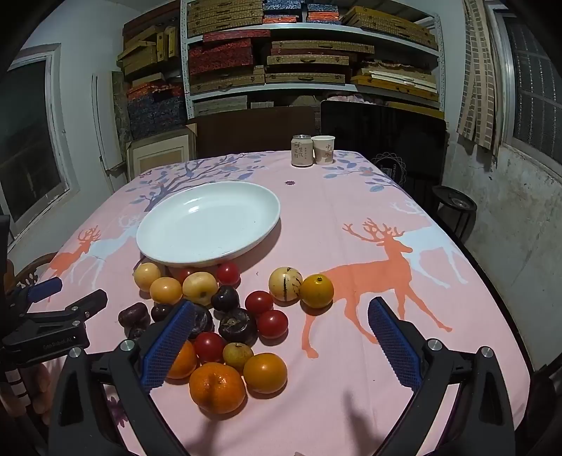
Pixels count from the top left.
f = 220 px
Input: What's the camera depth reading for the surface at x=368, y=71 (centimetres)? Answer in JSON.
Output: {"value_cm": 104.8}
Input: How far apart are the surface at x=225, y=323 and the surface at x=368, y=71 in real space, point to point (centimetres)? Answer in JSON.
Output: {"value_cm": 162.3}
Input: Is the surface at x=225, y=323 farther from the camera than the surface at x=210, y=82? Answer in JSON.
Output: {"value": false}
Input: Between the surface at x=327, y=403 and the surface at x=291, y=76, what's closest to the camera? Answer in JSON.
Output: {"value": "surface at x=327, y=403"}
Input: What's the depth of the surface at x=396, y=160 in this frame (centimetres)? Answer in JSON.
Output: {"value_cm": 130.5}
